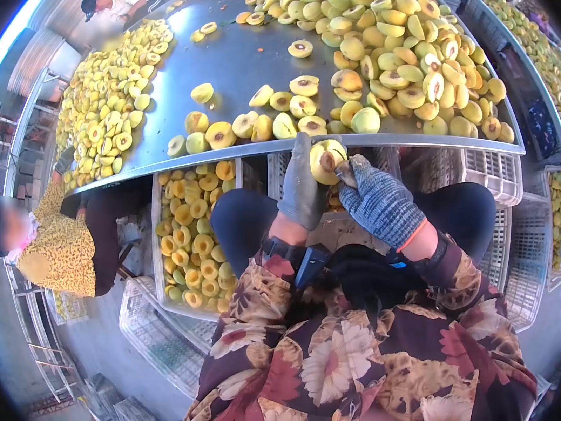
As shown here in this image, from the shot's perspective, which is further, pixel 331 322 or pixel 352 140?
pixel 352 140

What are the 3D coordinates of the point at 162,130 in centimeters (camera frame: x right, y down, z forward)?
(-35.3, -23.9, 54.5)

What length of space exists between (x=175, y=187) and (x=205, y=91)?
0.33 meters

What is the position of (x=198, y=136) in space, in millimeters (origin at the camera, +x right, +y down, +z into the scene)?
(-185, -166, 442)

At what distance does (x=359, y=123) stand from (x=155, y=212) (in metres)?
0.69

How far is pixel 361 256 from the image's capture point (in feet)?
1.35

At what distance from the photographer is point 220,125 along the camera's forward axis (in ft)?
1.45

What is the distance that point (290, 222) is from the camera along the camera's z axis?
30.4 centimetres

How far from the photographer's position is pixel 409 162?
644 mm

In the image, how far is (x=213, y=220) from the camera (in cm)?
41.6

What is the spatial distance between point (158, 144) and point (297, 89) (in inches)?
16.55

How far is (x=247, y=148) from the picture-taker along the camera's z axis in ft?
1.37

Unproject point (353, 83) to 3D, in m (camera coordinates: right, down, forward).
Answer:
(0.152, -0.268, 0.379)

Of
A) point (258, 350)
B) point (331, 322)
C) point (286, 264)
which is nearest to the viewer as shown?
point (258, 350)

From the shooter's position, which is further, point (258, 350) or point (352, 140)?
point (352, 140)

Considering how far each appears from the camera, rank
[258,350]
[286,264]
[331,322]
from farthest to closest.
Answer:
[286,264]
[331,322]
[258,350]

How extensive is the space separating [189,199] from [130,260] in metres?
0.79

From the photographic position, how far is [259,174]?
77.0 centimetres

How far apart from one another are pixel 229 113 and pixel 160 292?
0.63 meters

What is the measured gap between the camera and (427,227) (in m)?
0.23

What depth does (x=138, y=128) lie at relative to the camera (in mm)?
575

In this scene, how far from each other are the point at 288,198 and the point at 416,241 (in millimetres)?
179
